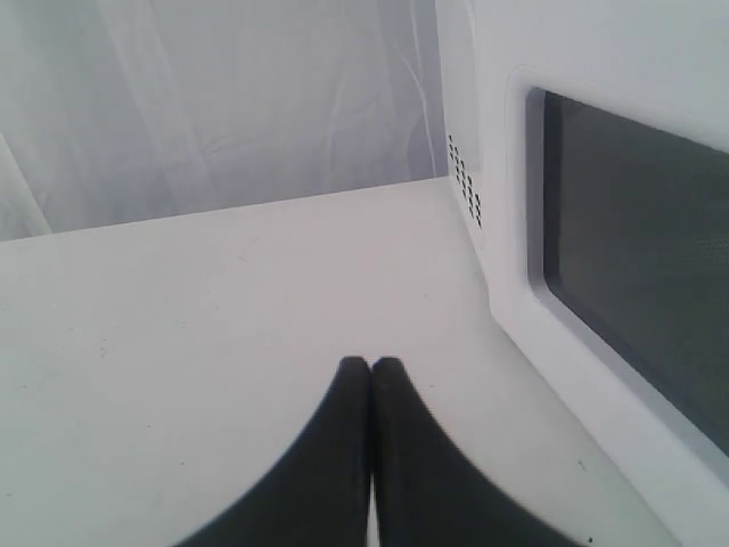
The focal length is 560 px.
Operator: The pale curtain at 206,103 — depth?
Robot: 60 centimetres.
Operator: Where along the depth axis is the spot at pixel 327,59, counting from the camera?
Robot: 57 centimetres.
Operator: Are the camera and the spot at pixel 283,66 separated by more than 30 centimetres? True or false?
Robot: True.
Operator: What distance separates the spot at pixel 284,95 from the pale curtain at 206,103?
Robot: 8 centimetres.
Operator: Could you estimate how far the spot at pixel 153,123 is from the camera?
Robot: 62 centimetres.
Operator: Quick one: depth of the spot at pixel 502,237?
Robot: 31 centimetres.
